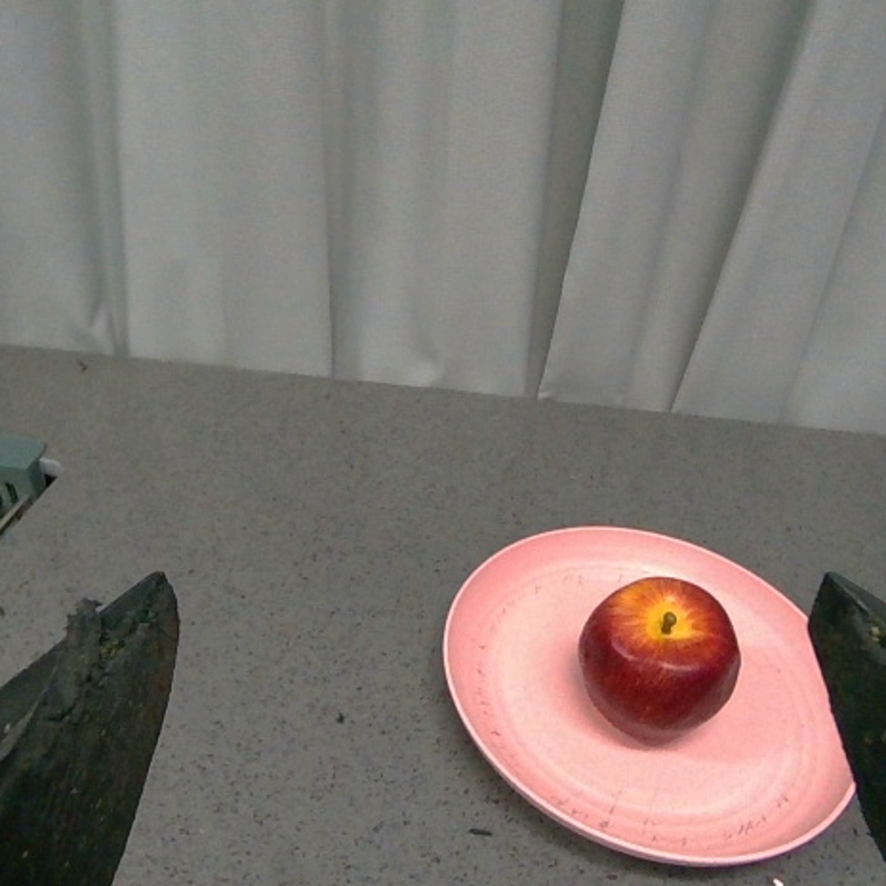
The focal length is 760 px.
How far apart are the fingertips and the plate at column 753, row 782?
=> About 366mm.
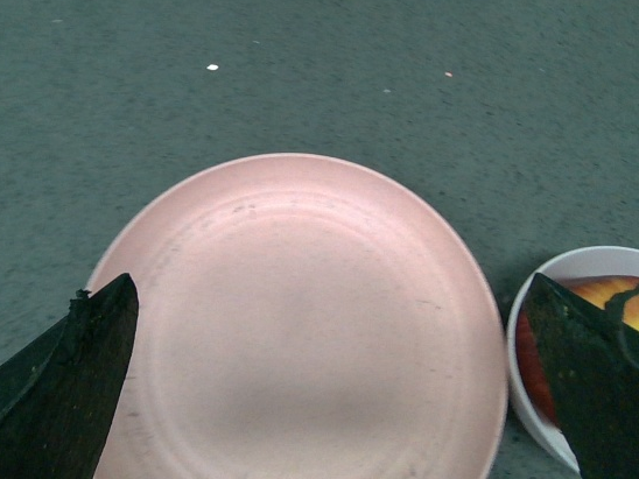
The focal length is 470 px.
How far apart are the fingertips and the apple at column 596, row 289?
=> About 173mm.
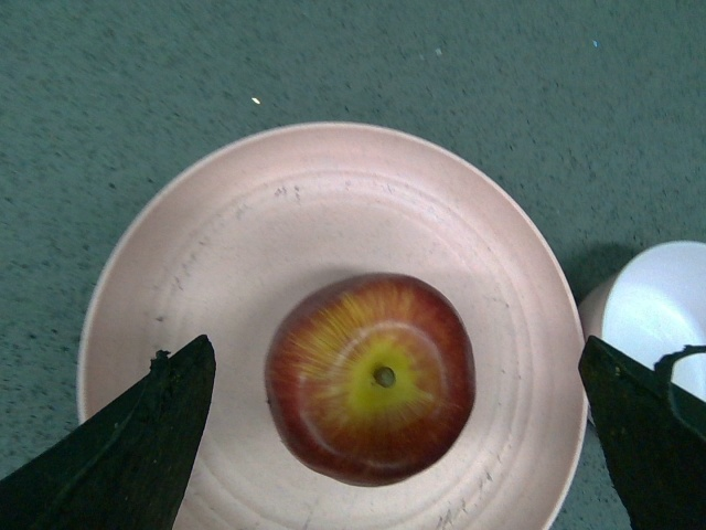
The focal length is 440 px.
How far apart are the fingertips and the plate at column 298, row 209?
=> About 141mm.
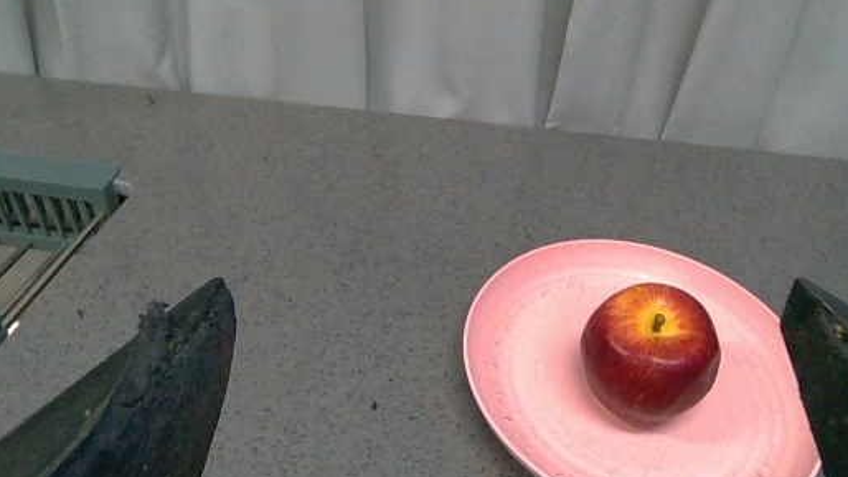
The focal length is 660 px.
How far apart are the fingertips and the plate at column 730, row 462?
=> About 364mm.
